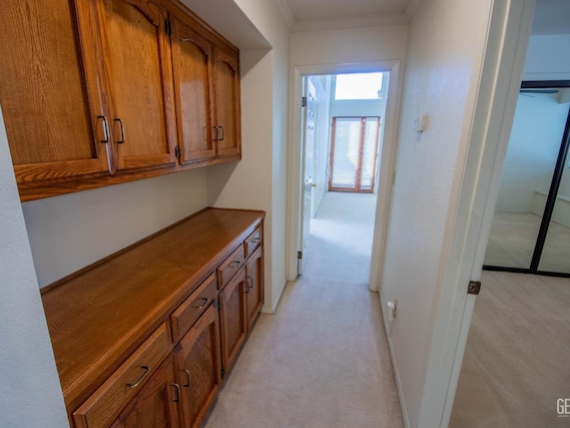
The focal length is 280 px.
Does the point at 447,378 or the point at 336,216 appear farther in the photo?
the point at 336,216

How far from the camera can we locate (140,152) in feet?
3.68

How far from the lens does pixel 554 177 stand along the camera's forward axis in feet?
9.91

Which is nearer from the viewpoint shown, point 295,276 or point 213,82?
point 213,82

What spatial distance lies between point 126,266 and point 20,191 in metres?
0.66

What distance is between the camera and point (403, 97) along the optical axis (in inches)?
91.7

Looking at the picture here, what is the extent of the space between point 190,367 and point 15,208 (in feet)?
3.47

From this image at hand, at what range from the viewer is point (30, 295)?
1.62 feet

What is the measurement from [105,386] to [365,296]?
2.41 meters

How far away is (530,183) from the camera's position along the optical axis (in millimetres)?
3337

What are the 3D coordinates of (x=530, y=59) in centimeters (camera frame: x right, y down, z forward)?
(237, -149, 283)

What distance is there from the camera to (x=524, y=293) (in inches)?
112

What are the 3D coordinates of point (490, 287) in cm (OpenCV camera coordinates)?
(208, 74, 294)

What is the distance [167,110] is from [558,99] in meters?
3.72

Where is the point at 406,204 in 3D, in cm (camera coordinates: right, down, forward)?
(81, -6, 193)

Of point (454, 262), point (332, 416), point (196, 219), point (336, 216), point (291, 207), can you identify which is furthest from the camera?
point (336, 216)

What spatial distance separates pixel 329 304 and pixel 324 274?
23.0 inches

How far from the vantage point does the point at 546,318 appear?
8.07 ft

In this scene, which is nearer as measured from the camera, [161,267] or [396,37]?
[161,267]

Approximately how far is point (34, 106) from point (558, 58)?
4023 millimetres

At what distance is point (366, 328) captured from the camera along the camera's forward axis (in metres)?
2.32

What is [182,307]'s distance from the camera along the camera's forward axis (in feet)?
3.71

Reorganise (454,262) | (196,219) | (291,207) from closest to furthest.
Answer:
(454,262) → (196,219) → (291,207)
